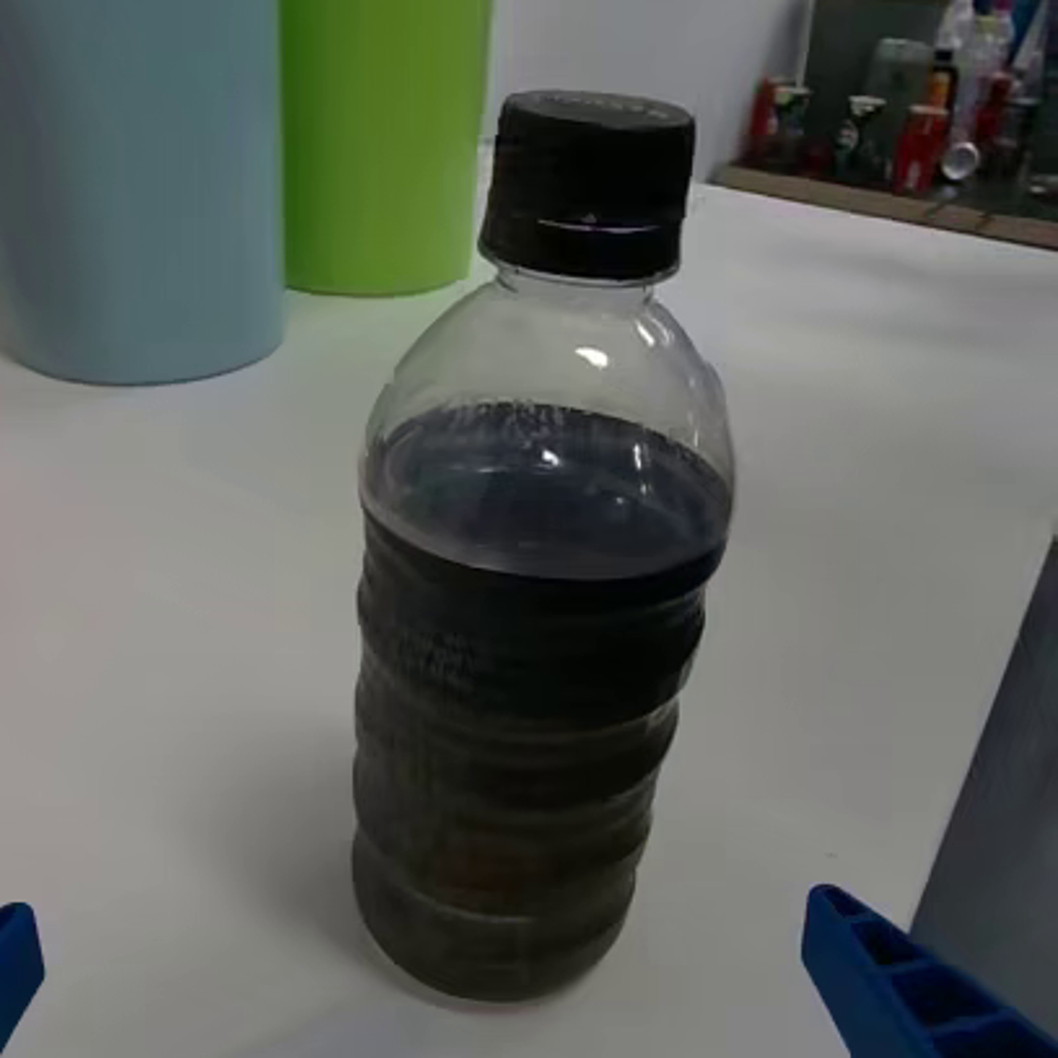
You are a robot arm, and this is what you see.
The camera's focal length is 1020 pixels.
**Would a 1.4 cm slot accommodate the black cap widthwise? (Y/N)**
N.

